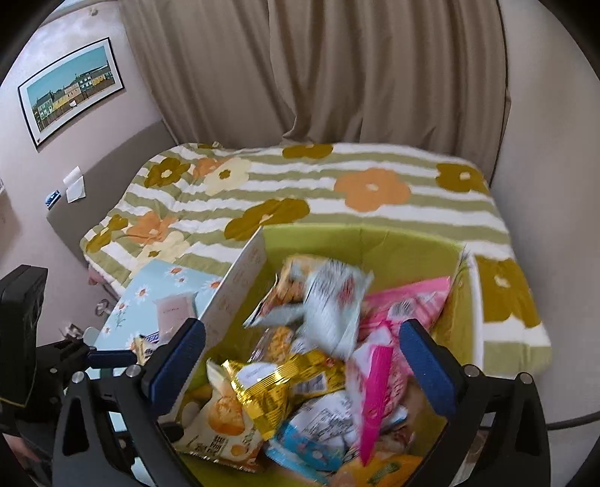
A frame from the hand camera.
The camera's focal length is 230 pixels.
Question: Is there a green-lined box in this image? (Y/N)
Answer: Y.

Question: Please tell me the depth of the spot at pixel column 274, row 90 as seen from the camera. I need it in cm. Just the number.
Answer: 99.9

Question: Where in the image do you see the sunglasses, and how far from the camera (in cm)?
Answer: Not visible.

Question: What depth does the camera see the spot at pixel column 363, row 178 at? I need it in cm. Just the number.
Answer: 79.5

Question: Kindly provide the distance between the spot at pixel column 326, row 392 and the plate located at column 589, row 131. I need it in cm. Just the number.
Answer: Can't see any plate.

